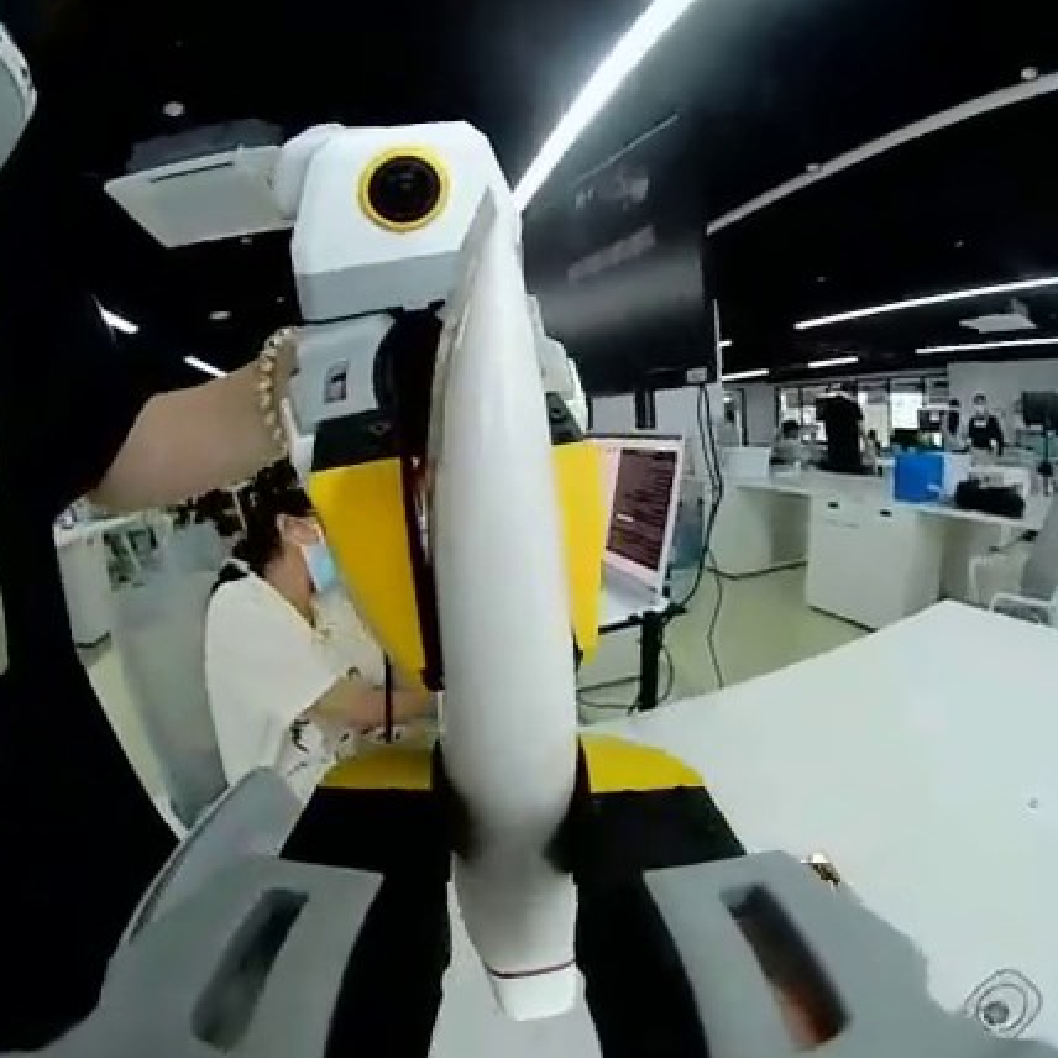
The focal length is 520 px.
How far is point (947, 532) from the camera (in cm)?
207.7
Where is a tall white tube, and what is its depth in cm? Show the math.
Pixel: (510, 718)
Edges: (439, 610), (568, 604)
Span in pixels = sqrt((568 - 439)^2 + (610 - 604)^2) = 129 px
Physical span: about 2.1 cm
Distance = focal length * physical span / span in pixels = 520 * 2.1 / 129 = 8.5 cm
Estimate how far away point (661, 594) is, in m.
0.723
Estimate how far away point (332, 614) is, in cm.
92.0
